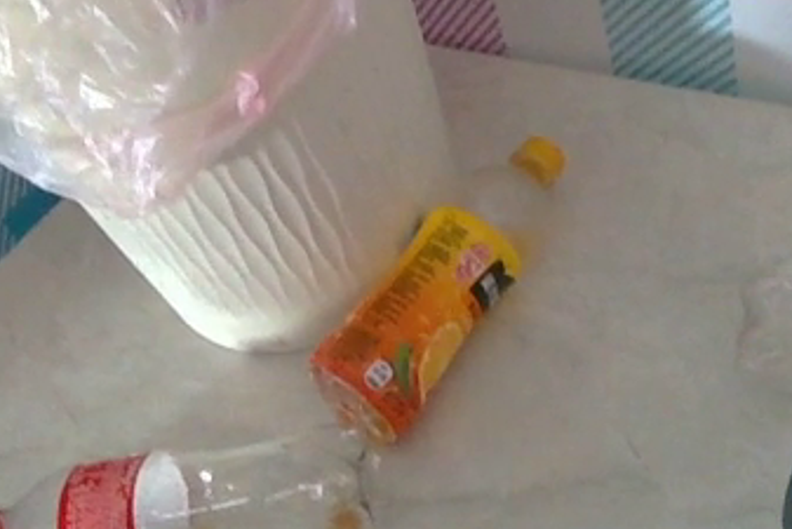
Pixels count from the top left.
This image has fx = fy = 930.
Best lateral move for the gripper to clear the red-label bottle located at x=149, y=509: right.
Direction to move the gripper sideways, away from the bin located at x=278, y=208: right.
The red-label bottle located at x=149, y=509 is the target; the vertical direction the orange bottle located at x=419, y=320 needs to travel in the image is down.
